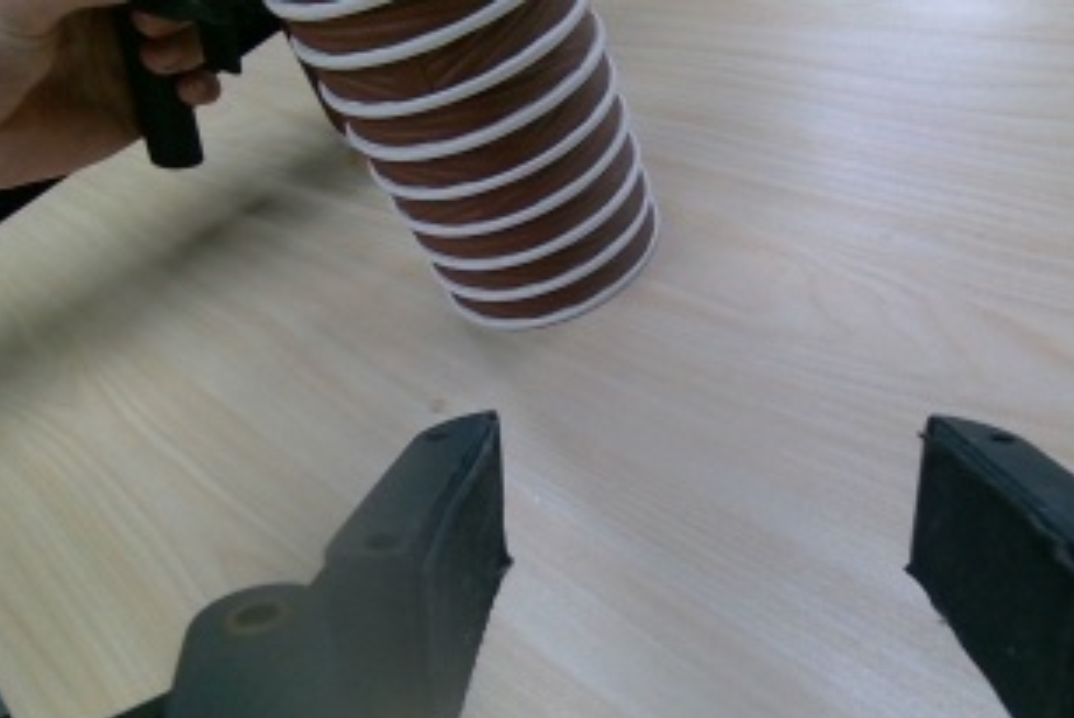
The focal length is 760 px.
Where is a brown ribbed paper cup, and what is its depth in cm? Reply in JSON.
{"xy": [467, 85], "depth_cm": 20.2}
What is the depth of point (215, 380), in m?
0.304
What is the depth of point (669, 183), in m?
0.302
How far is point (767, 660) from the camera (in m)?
0.177
